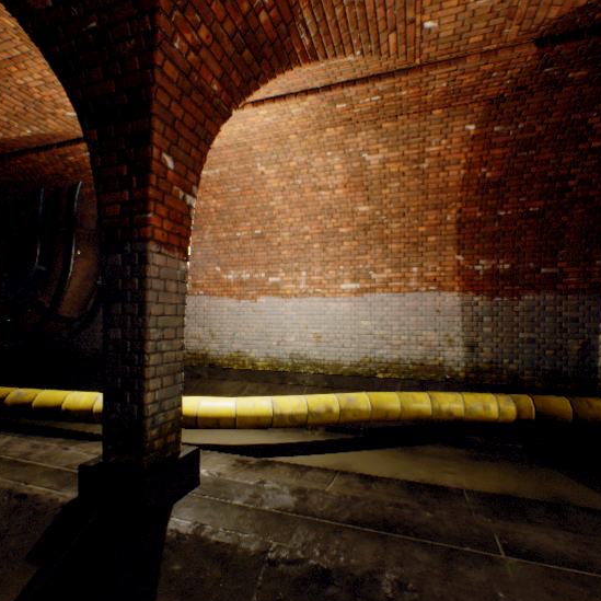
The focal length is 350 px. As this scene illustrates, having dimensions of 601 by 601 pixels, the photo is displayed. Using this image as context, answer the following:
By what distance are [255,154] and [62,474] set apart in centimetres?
547

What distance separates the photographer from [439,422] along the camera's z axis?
18.6 ft

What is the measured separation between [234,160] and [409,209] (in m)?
3.32

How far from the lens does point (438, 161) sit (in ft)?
19.3

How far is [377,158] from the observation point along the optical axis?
6033 mm

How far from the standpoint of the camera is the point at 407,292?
677 cm

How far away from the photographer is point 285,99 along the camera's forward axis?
4830 mm

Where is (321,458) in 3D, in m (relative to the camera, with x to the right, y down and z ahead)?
(0.27, 2.07, 4.52)

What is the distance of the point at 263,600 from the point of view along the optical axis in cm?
172

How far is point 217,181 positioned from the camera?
696 centimetres

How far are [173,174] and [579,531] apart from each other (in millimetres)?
4164

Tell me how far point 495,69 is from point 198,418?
5548mm

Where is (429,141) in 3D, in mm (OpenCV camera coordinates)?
(2016, -2484, 5664)

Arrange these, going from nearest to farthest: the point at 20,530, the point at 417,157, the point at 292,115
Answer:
the point at 20,530 → the point at 292,115 → the point at 417,157

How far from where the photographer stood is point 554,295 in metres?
6.06

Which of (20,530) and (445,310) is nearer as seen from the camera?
(20,530)

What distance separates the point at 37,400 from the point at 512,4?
7.26m

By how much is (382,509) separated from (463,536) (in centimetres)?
51

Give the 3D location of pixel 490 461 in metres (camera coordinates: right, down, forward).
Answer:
(2.46, 2.09, 4.54)

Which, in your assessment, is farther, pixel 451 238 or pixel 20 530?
pixel 451 238

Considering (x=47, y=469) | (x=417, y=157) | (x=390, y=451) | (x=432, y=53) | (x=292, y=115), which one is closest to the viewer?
(x=47, y=469)

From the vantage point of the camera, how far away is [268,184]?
6.81 meters
